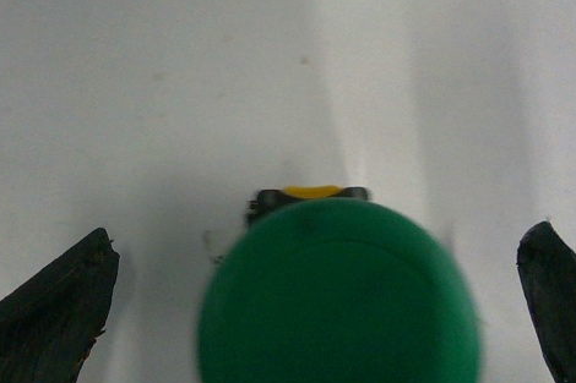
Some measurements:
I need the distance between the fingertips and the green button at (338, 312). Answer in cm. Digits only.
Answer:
3.2
